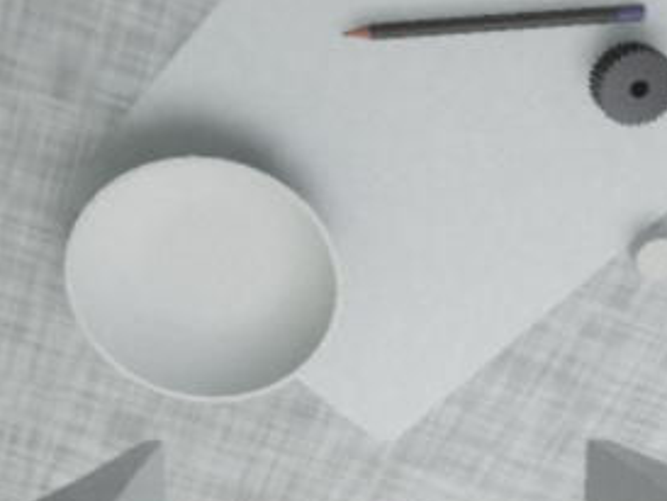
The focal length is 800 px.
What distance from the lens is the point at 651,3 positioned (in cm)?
34.3

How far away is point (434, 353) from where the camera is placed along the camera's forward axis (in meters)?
0.43

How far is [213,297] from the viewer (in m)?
0.41

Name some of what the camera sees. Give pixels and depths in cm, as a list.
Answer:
- cap [656,254]: 38.5 cm
- pen [500,23]: 34.1 cm
- bowl [203,280]: 40.7 cm
- gear [646,83]: 34.5 cm

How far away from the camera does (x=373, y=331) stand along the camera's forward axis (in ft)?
1.39

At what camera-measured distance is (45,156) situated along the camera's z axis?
15.09 inches

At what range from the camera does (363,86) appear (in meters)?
0.36
